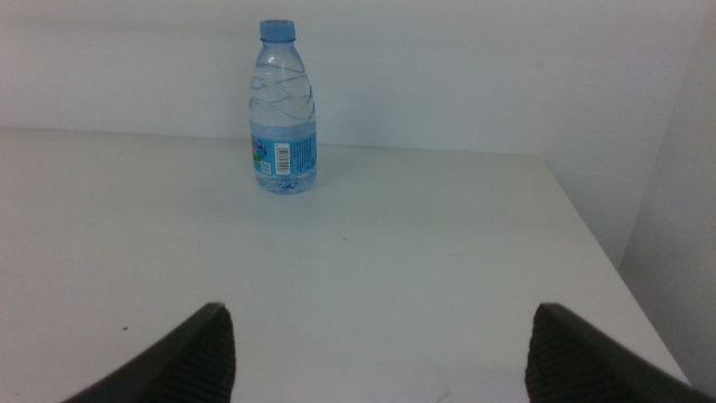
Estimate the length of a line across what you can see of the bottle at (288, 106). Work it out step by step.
Physical span ≈ 6.2 cm
Endpoints: (250, 108), (314, 105)
Apparent span = √((314 - 250)² + (108 - 105)²) = 64 px
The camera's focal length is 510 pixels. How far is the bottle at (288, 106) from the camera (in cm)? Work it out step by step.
Depth = focal length × physical span / apparent span = 510 × 6.2 / 64 = 49.4 cm
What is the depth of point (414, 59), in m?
0.602
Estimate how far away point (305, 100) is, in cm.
49.6
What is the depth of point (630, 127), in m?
0.629
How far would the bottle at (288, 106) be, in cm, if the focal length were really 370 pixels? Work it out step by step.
Depth = focal length × physical span / apparent span = 370 × 6.2 / 64 = 35.8 cm
